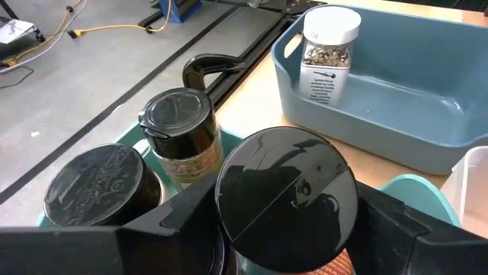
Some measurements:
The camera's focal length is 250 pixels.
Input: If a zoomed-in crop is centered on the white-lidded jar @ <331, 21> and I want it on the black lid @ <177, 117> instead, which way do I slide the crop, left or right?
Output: left
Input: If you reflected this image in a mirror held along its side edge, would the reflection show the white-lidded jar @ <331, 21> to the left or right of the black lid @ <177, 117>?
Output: left
